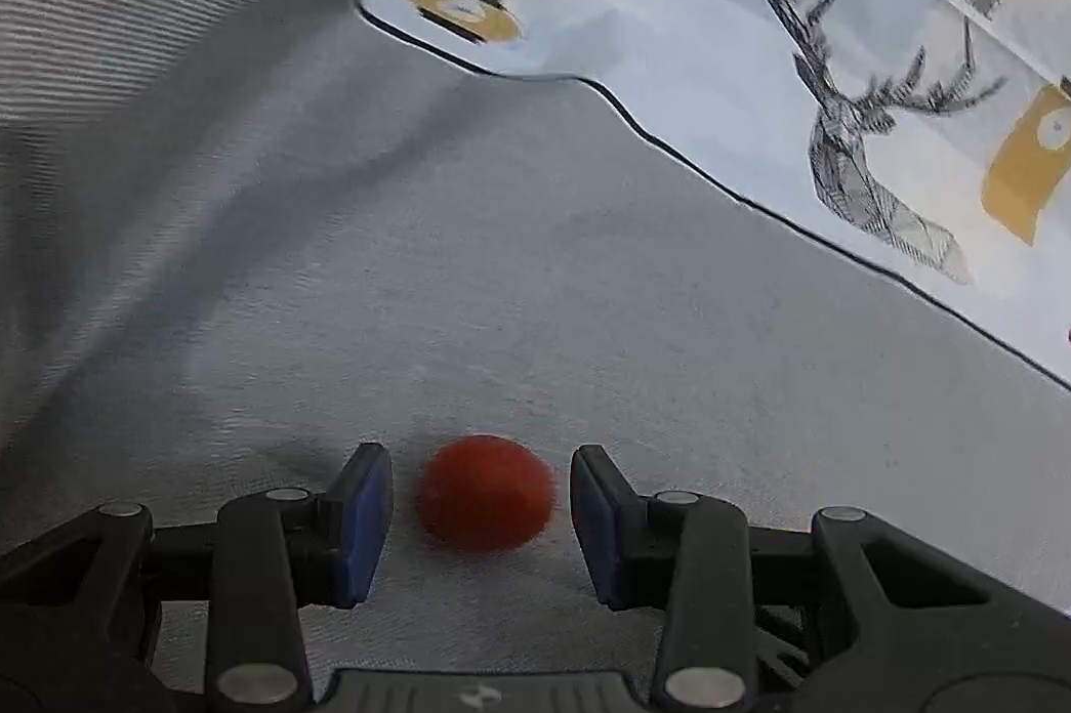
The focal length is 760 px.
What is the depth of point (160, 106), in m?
0.145
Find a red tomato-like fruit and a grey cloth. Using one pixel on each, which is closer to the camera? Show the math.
Red tomato-like fruit: pixel (486, 492), depth ≈ 18.1 cm
Grey cloth: pixel (65, 178), depth ≈ 11.8 cm
Comparison: 11.8 < 18.1
Answer: grey cloth
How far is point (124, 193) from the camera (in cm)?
16.9
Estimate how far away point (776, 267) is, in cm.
31.7
